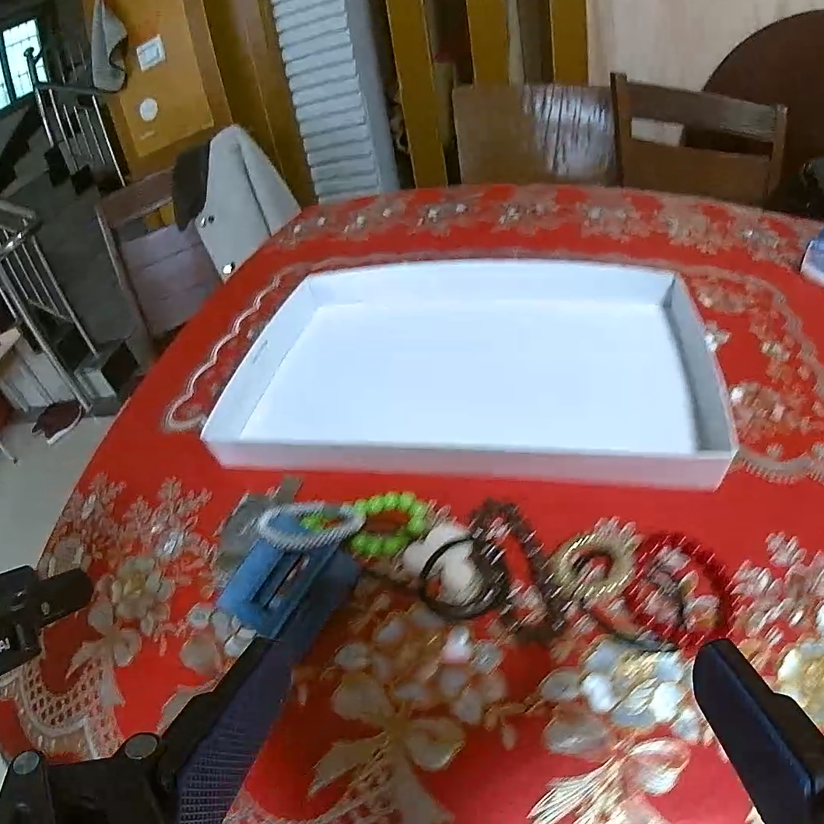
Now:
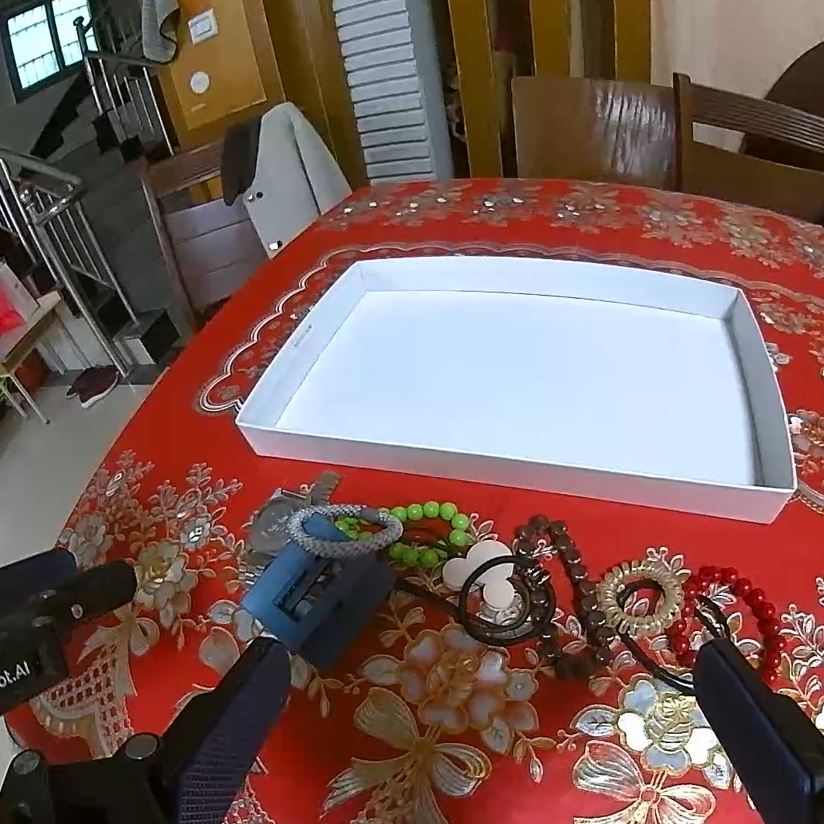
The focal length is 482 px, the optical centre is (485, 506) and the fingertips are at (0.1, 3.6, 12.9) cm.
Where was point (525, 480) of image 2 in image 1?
[477, 467]
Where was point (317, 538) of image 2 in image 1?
[285, 535]
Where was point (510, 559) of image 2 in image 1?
[466, 540]
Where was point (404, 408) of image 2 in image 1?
[360, 410]
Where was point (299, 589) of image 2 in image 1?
[271, 585]
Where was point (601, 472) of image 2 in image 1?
[548, 454]
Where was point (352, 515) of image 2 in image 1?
[316, 512]
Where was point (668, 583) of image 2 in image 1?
[620, 550]
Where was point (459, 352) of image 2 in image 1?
[409, 355]
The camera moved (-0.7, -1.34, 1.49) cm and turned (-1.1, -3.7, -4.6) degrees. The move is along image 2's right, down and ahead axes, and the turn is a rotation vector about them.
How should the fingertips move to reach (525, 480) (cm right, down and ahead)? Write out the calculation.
Same point in image 1: (477, 467)
Lens distortion: small
Corrected for the turn = (477, 467) rotated by (1.1, 3.7, 4.6) degrees = (512, 458)
Disparity in y = 458 - 480 = -22 px
Pixels from centre = 458 - 506 = -48 px
Depth = (focal length * move down - pixels from centre * move ahead) / disparity = (482 * (-1.34) - (-48) * 1.49) / (-22) = (-645.88 - (-71.52)) / (-22) = -574.36 / (-22) = 26.1 cm
Right of the camera = (x - centre x) * depth / focal length = (525 - 485) * 26.1 / 482 = 2.2 cm
Down from the camera = (y - centre y) * depth / focal length = (480 - 506) * 26.1 / 482 = -1.4 cm
Offset = (right, down, depth) - fingertips = (2.2, -1.4, 26.1) - (0.1, 3.6, 12.9) = (2.1, -5.0, 13.2) cm
Would closing now pinch that exact spot? no
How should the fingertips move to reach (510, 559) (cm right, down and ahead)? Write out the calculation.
Same point in image 1: (466, 540)
Lens distortion: small
Corrected for the turn = (466, 540) rotated by (1.1, 3.7, 4.6) degrees = (495, 530)
Disparity in y = 530 - 559 = -29 px
Pixels from centre = 530 - 506 = 24 px
Depth = (focal length * move down - pixels from centre * move ahead) / disparity = (482 * (-1.34) - 24 * 1.49) / (-29) = (-645.88 - 35.76) / (-29) = -681.64 / (-29) = 23.5 cm
Right of the camera = (x - centre x) * depth / focal length = (510 - 485) * 23.5 / 482 = 1.2 cm
Down from the camera = (y - centre y) * depth / focal length = (559 - 506) * 23.5 / 482 = 2.6 cm
Offset = (right, down, depth) - fingertips = (1.2, 2.6, 23.5) - (0.1, 3.6, 12.9) = (1.1, -1.0, 10.6) cm
Would closing now pinch that exact spot? no
